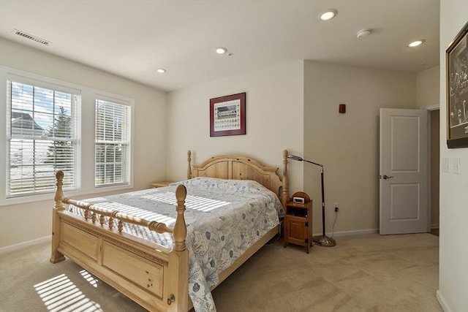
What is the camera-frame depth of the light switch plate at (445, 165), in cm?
162.0
